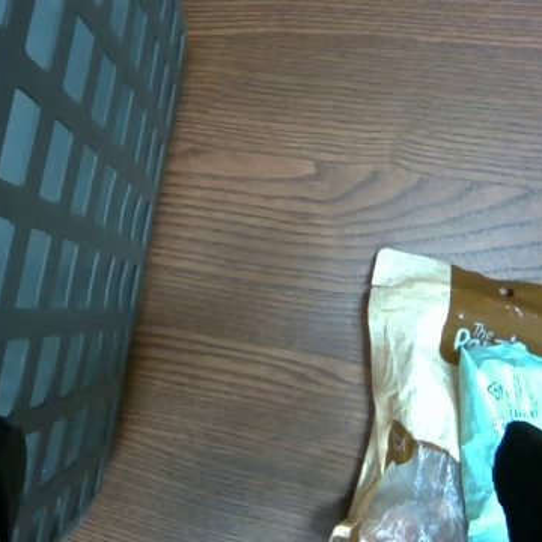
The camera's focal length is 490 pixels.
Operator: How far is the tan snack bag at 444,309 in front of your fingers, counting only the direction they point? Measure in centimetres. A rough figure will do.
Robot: 17
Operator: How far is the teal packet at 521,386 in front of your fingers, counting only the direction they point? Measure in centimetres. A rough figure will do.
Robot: 13
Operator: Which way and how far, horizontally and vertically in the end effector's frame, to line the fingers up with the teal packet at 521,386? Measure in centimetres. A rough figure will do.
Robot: right by 14, down by 9
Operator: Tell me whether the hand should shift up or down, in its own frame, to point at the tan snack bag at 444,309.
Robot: down
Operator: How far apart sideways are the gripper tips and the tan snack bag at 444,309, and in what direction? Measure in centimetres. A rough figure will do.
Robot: right by 11
